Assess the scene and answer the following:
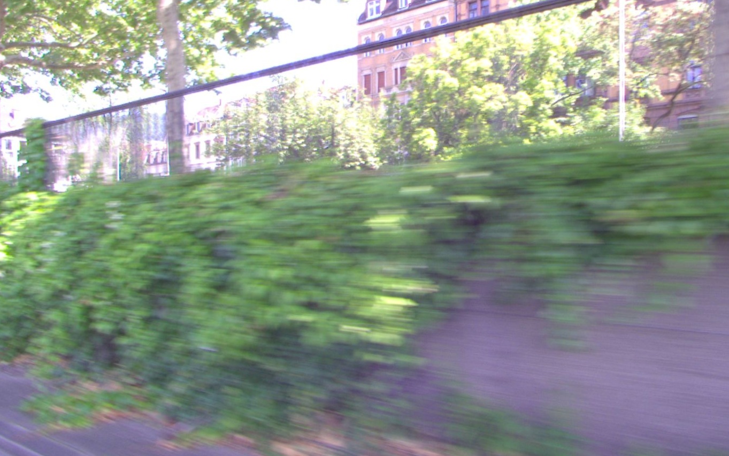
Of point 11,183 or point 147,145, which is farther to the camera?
point 11,183

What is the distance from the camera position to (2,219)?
6.38 m

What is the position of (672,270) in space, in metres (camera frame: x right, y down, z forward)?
(1.52, 0.20, 2.44)

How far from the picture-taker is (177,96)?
17.0 ft

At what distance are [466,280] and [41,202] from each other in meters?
5.20

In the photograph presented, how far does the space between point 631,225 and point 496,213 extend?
2.26 feet

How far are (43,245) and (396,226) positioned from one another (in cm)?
422

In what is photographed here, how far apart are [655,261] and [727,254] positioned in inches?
12.3

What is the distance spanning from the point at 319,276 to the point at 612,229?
1640mm

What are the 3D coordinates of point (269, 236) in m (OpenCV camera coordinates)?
(-0.58, 0.05, 3.37)

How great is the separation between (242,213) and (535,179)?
2115mm

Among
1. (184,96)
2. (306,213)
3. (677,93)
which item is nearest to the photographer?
(677,93)

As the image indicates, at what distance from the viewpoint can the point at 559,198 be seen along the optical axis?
8.25 feet

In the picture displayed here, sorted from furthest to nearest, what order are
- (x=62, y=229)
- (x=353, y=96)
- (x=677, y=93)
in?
(x=62, y=229), (x=353, y=96), (x=677, y=93)

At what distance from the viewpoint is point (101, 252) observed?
4585 mm

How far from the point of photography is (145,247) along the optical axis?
427cm

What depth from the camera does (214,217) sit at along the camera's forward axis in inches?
154

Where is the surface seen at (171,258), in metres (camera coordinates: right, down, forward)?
(-1.44, 0.22, 4.15)

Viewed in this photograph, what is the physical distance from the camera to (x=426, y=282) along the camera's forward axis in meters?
3.02

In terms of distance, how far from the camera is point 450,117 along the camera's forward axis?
3.39 metres

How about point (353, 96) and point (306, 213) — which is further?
point (353, 96)

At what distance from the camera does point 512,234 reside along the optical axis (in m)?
2.63

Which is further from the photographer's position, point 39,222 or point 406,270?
point 39,222
